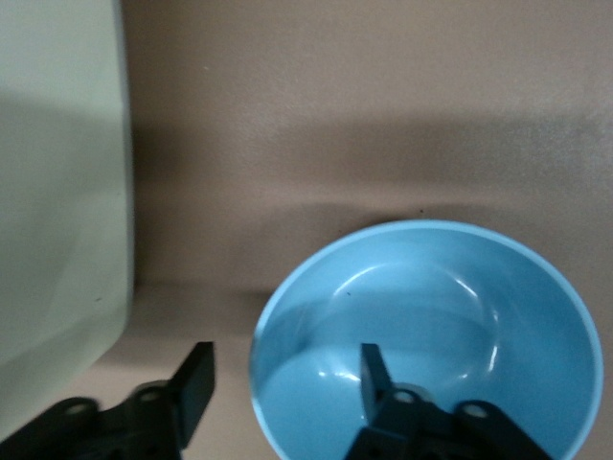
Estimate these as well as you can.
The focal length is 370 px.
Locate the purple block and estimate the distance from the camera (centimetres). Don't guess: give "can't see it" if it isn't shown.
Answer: can't see it
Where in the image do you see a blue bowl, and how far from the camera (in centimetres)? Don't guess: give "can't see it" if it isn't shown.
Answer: (420, 335), 18.9 centimetres
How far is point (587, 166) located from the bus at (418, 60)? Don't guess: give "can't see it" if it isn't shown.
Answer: can't see it
